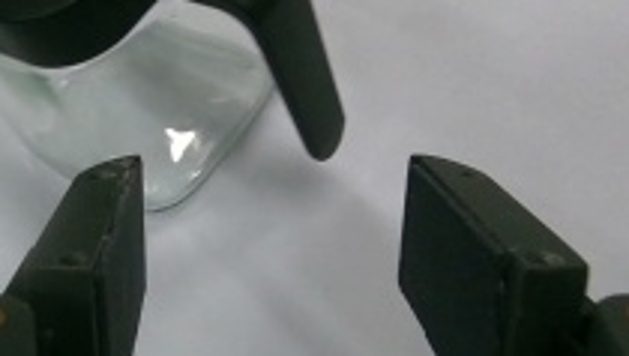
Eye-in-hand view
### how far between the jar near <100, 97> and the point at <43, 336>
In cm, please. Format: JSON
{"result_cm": 16.5}

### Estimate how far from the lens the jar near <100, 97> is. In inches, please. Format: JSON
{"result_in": 8.6}

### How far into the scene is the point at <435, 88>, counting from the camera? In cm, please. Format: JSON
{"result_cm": 20.2}

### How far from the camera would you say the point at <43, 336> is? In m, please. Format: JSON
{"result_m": 0.066}

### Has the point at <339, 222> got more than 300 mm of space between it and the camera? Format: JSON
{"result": false}

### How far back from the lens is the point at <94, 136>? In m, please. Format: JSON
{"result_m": 0.209}

